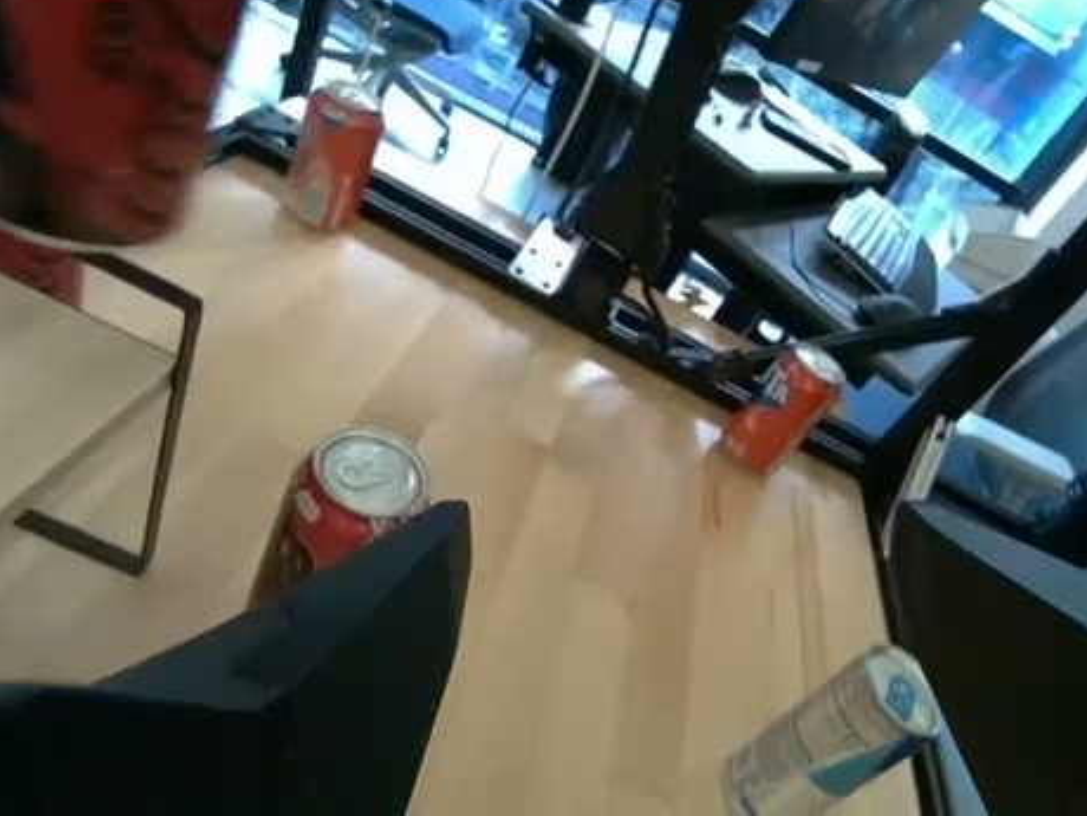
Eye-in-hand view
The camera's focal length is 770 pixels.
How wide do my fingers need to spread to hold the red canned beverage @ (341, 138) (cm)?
6 cm or so.
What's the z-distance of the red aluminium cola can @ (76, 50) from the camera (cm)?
18 cm.
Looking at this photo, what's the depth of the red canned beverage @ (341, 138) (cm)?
That's 64 cm.
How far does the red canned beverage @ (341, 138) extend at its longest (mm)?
I make the red canned beverage @ (341, 138) about 129 mm.
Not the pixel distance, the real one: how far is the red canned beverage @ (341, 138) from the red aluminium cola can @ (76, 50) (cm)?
50 cm
